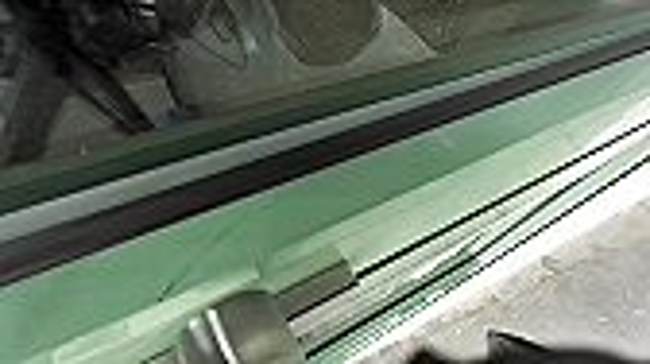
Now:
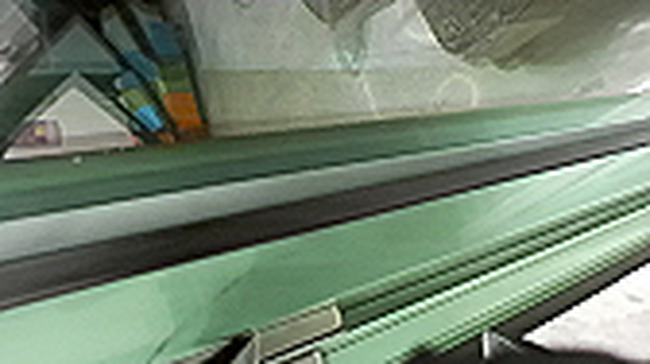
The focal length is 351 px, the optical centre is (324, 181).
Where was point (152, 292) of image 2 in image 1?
[120, 257]
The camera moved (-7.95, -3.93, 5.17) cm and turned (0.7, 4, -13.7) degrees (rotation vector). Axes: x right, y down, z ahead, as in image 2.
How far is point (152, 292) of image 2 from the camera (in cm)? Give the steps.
In image 1: (120, 257)
Lens distortion: small
With the camera's turn undone = (120, 257) rotated by (-0.7, -4, 13.7) degrees = (72, 209)
Disparity in y = 209 - 292 = -83 px
Pixels from centre = 209 - 181 = 28 px
Depth = (focal length * move down - pixels from centre * move ahead) / disparity = (351 * (-3.93) - 28 * 5.17) / (-83) = (-1379.43 - 144.76) / (-83) = -1524.19 / (-83) = 18.4 cm
